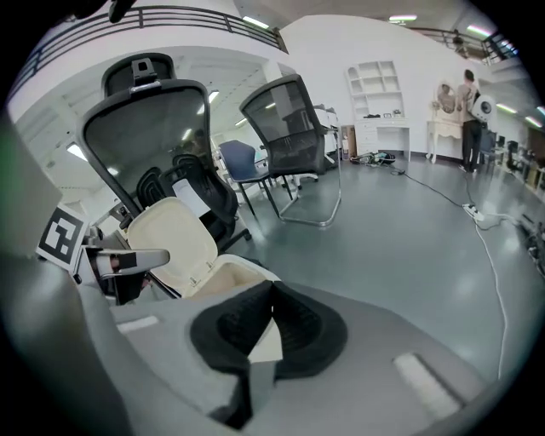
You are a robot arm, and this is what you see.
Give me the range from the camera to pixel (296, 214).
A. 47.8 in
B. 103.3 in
A
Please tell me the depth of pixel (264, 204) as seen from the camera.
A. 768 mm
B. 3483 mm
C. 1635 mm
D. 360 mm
C
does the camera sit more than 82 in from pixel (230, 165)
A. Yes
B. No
B
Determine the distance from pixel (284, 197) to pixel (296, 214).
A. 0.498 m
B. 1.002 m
A
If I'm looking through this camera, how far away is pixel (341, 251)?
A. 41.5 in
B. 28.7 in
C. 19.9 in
B
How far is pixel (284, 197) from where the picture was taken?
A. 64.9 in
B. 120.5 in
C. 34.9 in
A
